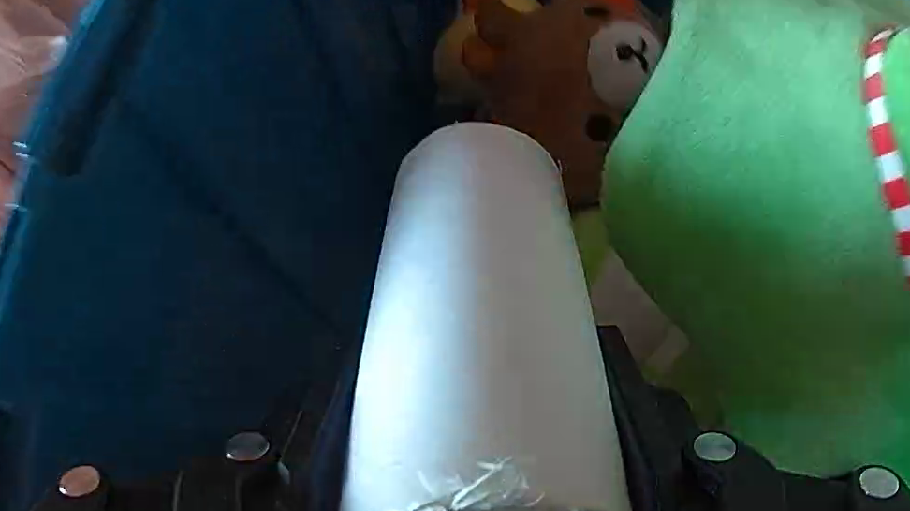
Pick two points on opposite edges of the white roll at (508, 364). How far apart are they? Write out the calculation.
True size ≈ 4.3 cm
Edges: (358, 364), (604, 364)
Apparent size = 604 - 358 = 246 px
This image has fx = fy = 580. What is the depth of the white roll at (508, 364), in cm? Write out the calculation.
Distance from the camera = focal length × true size / apparent size = 580 × 4.3 / 246 = 10.1 cm
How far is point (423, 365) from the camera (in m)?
0.091
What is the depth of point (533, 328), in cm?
9.6
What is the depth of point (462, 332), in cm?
9.5
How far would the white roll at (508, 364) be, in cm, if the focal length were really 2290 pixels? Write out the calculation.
Distance from the camera = focal length × true size / apparent size = 2290 × 4.3 / 246 = 40.0 cm
